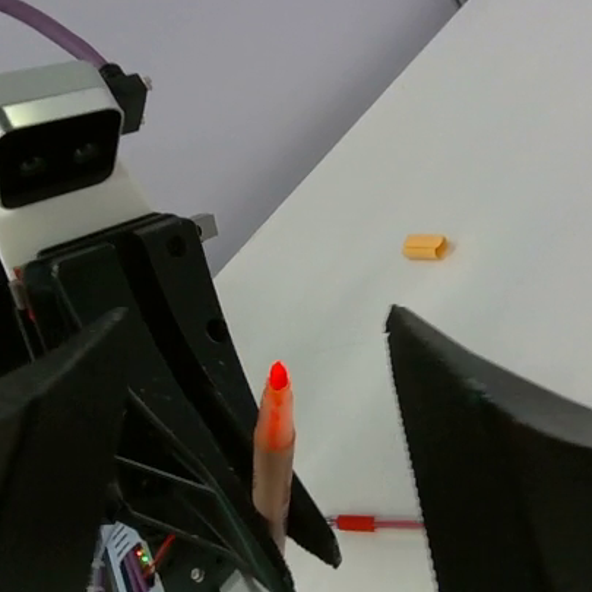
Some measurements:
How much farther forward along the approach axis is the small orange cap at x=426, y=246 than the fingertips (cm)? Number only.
26.2

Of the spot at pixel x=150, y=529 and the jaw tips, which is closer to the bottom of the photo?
the spot at pixel x=150, y=529

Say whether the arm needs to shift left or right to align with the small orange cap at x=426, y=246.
right

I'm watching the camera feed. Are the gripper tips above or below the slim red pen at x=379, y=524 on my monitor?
above

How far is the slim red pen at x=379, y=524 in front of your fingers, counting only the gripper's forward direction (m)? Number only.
0.028

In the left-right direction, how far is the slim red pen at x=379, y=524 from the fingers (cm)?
right: 8.2

